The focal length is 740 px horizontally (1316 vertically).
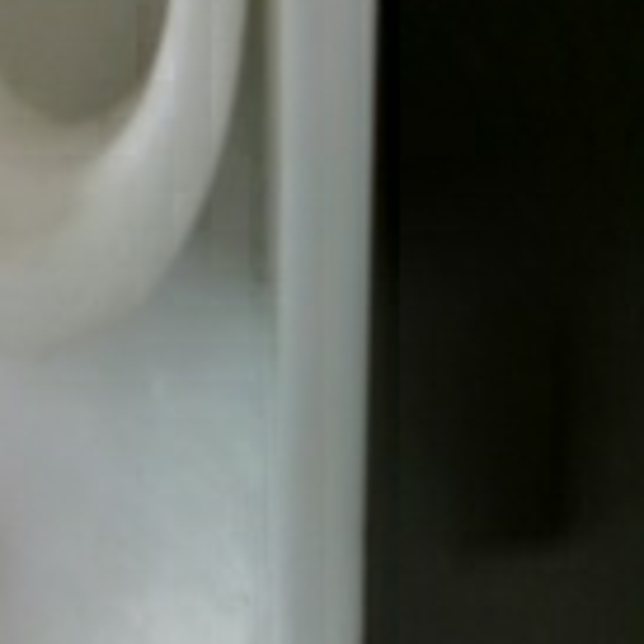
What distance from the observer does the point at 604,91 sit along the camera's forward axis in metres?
0.09

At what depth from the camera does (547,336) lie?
9.3cm

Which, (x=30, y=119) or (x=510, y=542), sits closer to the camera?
(x=30, y=119)

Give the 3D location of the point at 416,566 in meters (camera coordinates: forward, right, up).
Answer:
(0.097, 0.012, -0.018)

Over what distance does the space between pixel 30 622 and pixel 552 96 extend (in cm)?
7.0

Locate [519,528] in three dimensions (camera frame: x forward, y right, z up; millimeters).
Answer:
(98, 25, -15)

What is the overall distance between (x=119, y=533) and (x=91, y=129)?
0.03 m

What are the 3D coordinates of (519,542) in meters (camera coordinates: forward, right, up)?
(0.098, 0.025, -0.016)

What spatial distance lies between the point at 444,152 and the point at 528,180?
0.034 ft

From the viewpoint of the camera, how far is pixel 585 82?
87 millimetres

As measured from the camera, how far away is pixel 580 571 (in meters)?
0.10

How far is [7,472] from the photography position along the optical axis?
0.08m

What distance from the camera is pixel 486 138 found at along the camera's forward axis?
8.6 cm

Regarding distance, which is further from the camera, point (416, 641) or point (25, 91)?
point (416, 641)

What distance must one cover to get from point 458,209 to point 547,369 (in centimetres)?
1.7

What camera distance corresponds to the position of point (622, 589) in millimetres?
102

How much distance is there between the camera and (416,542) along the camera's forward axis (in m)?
0.10

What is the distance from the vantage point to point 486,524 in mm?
97

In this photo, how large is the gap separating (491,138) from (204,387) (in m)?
0.04

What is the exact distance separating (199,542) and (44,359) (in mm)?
22
